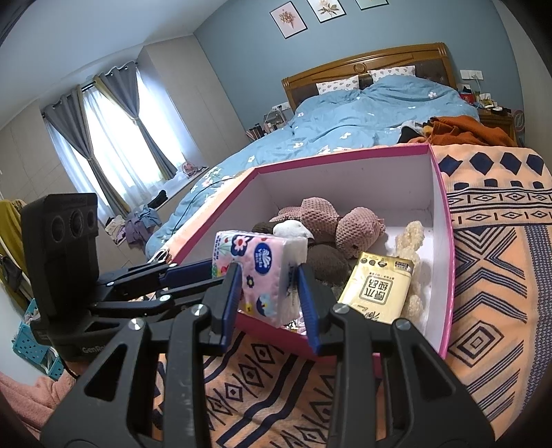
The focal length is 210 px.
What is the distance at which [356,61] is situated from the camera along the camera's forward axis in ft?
4.677

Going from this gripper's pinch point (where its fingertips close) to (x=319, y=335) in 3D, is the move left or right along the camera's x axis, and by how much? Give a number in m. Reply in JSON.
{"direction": "right", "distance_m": 0.018}

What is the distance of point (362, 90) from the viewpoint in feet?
4.895

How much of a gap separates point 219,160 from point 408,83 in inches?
89.64

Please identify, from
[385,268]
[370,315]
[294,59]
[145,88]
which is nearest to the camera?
[370,315]

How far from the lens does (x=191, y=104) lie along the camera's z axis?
225.0 cm

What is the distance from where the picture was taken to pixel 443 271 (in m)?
0.115

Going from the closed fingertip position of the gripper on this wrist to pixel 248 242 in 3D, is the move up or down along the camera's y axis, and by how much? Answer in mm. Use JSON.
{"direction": "up", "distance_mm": 20}

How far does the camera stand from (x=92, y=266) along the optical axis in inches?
5.28

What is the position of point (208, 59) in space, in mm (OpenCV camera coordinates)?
(-831, -2207, 2298)

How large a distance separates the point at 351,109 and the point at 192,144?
1.900 metres

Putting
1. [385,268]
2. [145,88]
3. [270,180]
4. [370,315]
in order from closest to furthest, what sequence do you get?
[370,315] < [385,268] < [270,180] < [145,88]

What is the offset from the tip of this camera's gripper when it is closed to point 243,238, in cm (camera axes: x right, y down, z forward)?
(-1.6, -2.2, 0.4)

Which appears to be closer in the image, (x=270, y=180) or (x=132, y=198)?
(x=270, y=180)

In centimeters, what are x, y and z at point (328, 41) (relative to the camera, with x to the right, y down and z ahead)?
(58.7, -167.9, 145.5)

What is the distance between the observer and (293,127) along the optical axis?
61.16 inches

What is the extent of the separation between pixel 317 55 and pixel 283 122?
899 millimetres

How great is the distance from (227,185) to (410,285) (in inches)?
25.57

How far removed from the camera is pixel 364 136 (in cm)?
73.0

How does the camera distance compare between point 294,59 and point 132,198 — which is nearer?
point 294,59

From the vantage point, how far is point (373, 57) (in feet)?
4.276

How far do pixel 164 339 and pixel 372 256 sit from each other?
16.6cm

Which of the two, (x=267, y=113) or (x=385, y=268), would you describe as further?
(x=267, y=113)

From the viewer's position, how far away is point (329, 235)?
0.257 m

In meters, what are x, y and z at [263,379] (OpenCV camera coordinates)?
(-0.004, 0.178, 0.181)

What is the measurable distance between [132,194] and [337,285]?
2.572m

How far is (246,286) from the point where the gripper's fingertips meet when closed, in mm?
16
